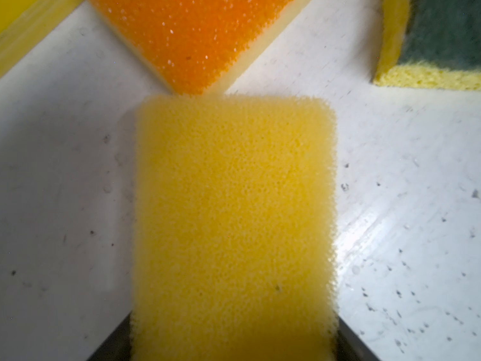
For the fingertips to be even with the orange-topped sponge seen at (196, 39), the arm must advance 36 millimetres.
For a straight-on approach to the orange-topped sponge seen at (196, 39), shift the end effector 13 millimetres to the left and 97 millimetres up.
The arm's lateral step to align the jaws with the wavy sponge seen at (459, 43) is 86 millimetres to the right.
Only counting the approach direction, the wavy sponge seen at (459, 43) is forward of the fingertip plane by 32 millimetres.
